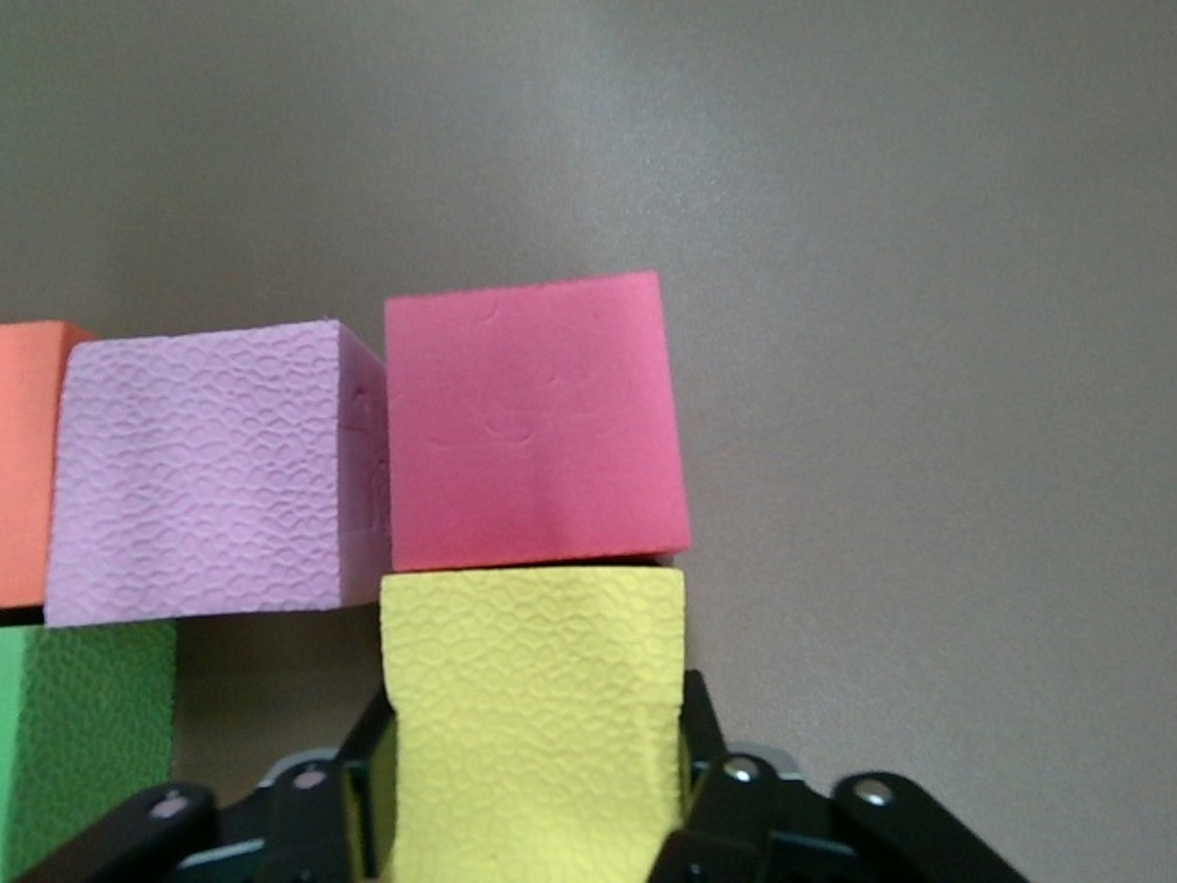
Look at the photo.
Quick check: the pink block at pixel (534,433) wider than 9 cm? No
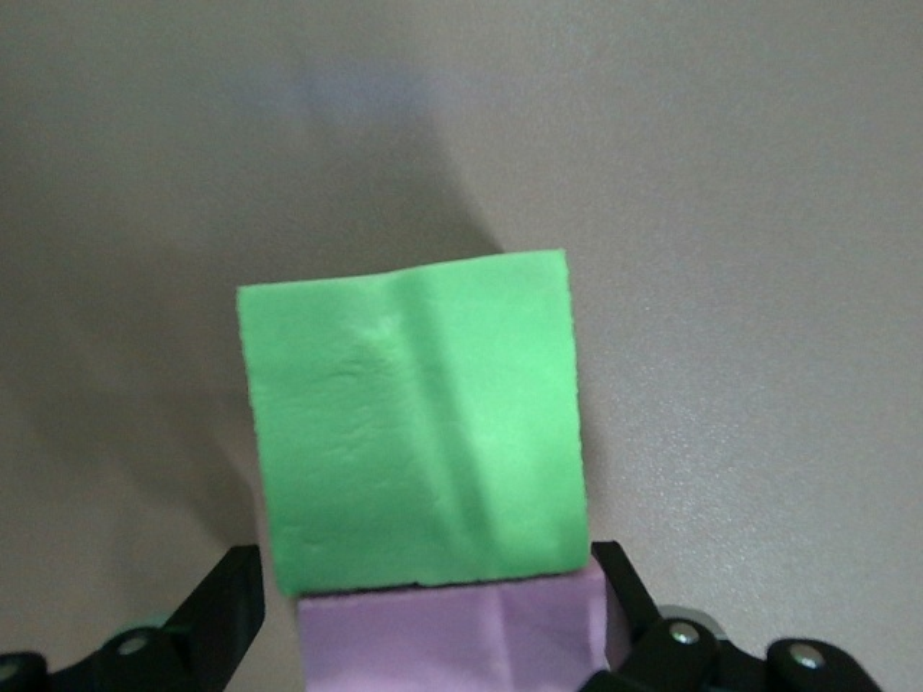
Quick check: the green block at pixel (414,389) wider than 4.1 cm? Yes
